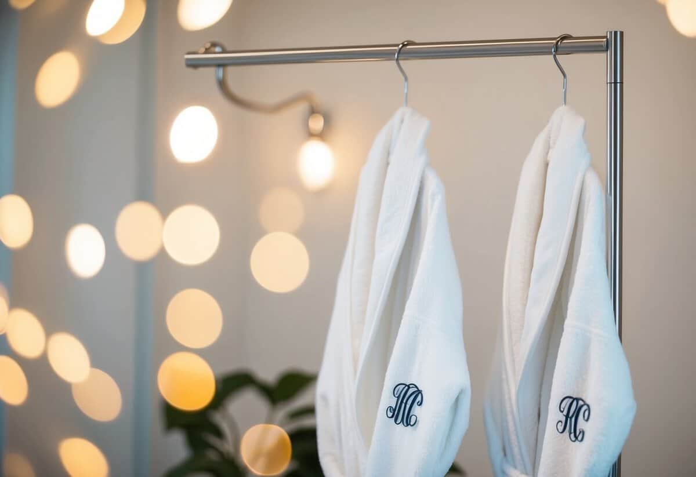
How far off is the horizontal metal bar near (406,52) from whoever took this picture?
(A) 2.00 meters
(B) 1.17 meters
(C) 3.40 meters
A
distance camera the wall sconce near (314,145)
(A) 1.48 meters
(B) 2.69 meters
B
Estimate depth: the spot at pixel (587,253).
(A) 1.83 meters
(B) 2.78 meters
A
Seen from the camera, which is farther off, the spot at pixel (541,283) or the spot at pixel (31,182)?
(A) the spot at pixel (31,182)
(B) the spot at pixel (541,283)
A
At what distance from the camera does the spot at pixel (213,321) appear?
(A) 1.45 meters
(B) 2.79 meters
B
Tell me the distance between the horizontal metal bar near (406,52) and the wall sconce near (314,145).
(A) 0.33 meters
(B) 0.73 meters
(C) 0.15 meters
B
